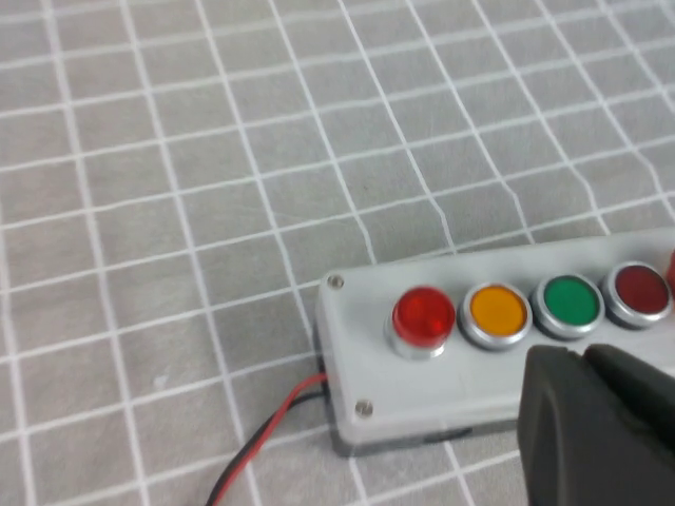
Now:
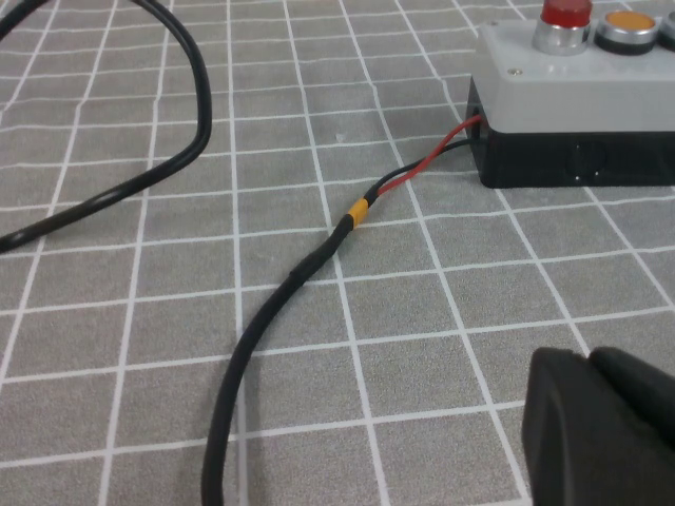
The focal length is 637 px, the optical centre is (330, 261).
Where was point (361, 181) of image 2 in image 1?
[191, 470]
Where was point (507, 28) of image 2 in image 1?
[355, 298]
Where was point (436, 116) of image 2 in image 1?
[277, 315]
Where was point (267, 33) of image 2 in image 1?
[44, 142]
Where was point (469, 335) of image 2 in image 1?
out of view
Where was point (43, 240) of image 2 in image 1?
out of view
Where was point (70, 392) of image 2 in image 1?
out of view
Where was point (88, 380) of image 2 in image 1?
out of view
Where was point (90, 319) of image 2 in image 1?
out of view
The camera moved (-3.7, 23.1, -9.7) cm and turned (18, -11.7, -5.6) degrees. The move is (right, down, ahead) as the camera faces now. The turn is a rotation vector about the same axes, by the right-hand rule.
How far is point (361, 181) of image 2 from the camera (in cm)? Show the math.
Match in image 1: (191, 470)
Lens distortion: small
Corrected for the turn = (191, 470) rotated by (-18, 11.7, 5.6) degrees = (279, 705)
Shift in y = 705 − 181 = 524 px
Pixels from centre = 705 − 261 = 444 px
Depth = (focal length × move down − pixels from centre × move ahead) ÷ shift = (637 × 23.1 − 444 × (-9.7)) ÷ 524 = (14714.7 − (-4306.8)) ÷ 524 = 19021.5 ÷ 524 = 36.3 cm
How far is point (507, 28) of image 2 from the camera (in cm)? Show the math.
Match in image 1: (355, 298)
Lens distortion: small
Corrected for the turn = (355, 298) rotated by (-18, 11.7, 5.6) degrees = (481, 524)
Shift in y = 524 − 28 = 496 px
Pixels from centre = 524 − 261 = 263 px
Depth = (focal length × move down − pixels from centre × move ahead) ÷ shift = (637 × 23.1 − 263 × (-9.7)) ÷ 496 = (14714.7 − (-2551.1)) ÷ 496 = 17265.8 ÷ 496 = 34.8 cm
